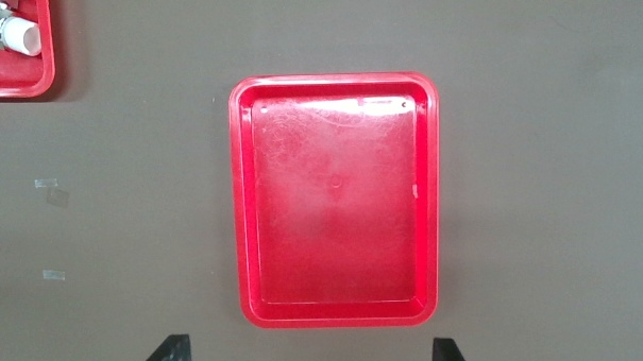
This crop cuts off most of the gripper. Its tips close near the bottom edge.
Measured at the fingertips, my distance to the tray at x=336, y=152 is 414mm.
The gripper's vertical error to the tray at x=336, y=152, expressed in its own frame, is 74mm up.
